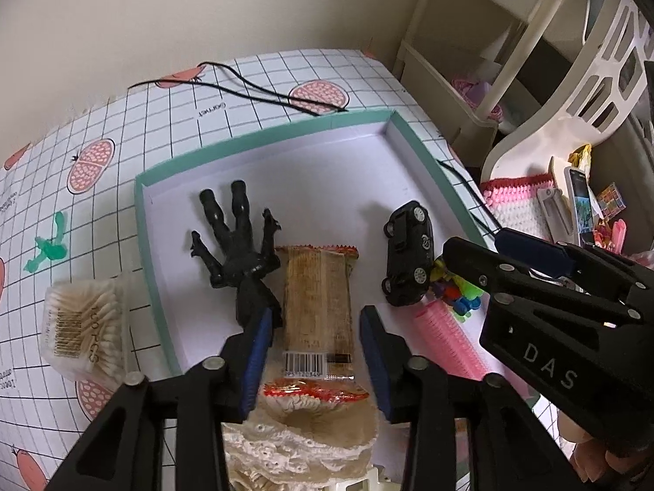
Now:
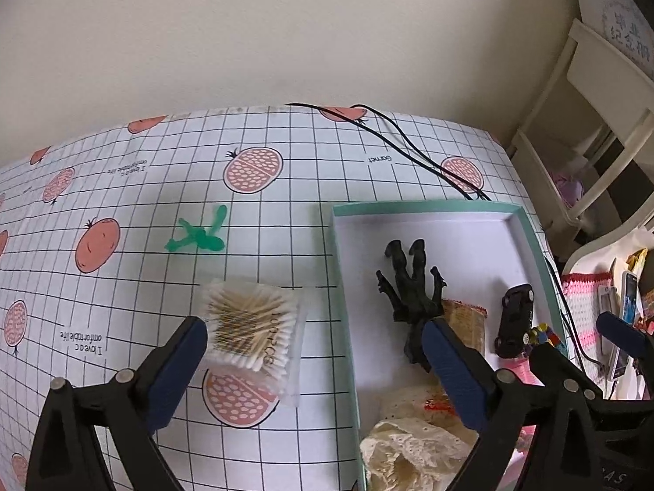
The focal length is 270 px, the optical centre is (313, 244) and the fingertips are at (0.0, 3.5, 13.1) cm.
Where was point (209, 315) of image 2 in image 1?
[50, 324]
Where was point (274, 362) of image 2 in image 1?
[104, 358]
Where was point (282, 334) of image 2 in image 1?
[108, 327]
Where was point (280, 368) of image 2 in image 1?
[111, 364]
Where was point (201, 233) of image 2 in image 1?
[48, 246]
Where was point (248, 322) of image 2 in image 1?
[76, 323]
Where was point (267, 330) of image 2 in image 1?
[90, 327]
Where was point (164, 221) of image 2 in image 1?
[29, 244]
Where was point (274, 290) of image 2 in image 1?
[97, 283]
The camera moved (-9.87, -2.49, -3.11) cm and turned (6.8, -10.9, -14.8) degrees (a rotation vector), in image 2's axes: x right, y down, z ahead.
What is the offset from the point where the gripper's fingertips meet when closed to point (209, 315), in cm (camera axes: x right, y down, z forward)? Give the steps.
Same point in image 1: (50, 324)
Lens distortion: too large to triangulate
Depth by eye ≈ 17.4 cm
Right of the camera ≈ -7.2 cm
Down from the camera ≈ 5.0 cm
From the fingertips = (right, down, depth) − fingertips = (-7.2, 5.0, 17.4) − (0.0, 3.5, 13.1) = (-7.2, 1.5, 4.3) cm
Between the fingers? no
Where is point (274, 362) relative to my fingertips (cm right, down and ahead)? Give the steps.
Same point in image 1: (104, 358)
Lens distortion: too large to triangulate
Depth by eye ≈ 17.3 cm
Right of the camera ≈ -2.7 cm
Down from the camera ≈ 8.1 cm
From the fingertips = (right, down, depth) − fingertips = (-2.7, 8.1, 17.3) − (0.0, 3.5, 13.1) = (-2.7, 4.6, 4.2) cm
Between the fingers? no
